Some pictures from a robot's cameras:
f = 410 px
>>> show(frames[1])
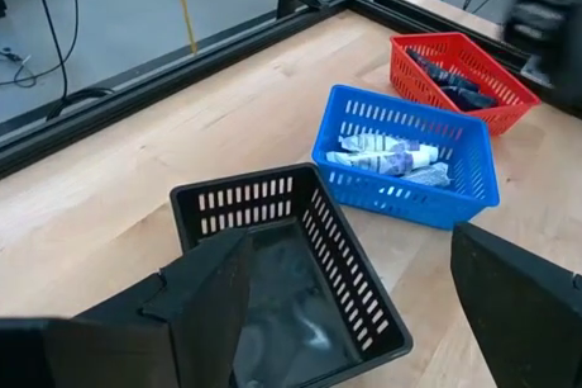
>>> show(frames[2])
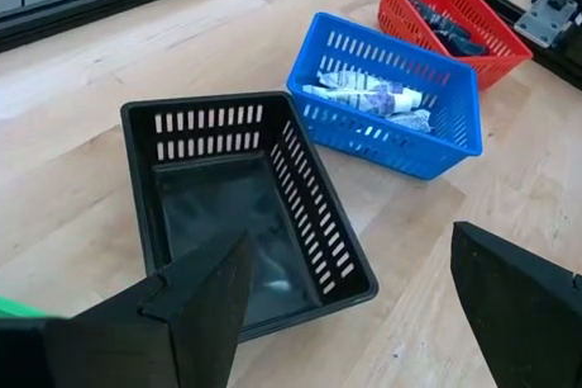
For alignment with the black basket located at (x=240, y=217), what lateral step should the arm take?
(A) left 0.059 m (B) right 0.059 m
A

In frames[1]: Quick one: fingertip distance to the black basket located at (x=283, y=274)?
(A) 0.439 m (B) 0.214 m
B

